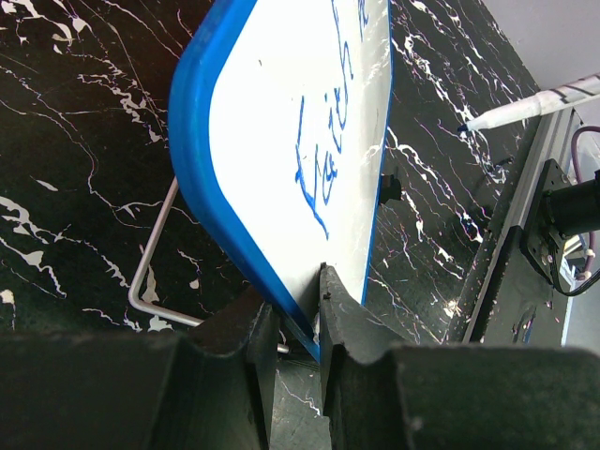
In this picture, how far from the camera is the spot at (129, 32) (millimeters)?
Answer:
Roughly 241 millimeters
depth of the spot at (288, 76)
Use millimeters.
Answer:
Roughly 99 millimeters
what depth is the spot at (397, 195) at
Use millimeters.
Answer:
Roughly 328 millimeters
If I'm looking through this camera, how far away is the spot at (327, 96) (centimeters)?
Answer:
Roughly 14.2 centimeters
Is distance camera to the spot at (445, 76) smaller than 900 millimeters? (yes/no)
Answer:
Yes
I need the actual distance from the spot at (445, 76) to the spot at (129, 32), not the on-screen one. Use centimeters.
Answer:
Roughly 36.4 centimeters
